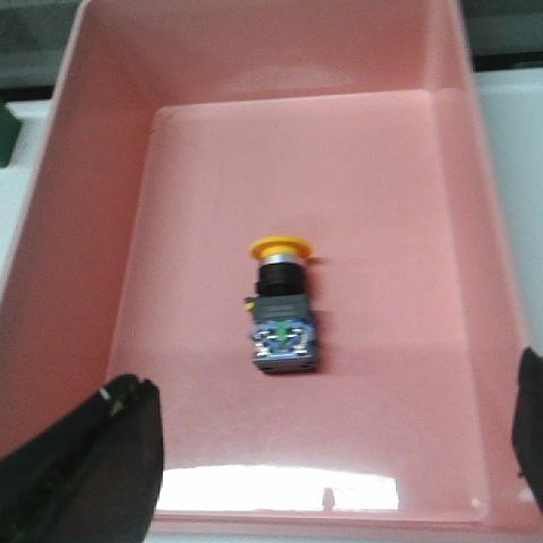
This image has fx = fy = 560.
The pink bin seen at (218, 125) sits 355 millimetres from the gripper's fingertips.
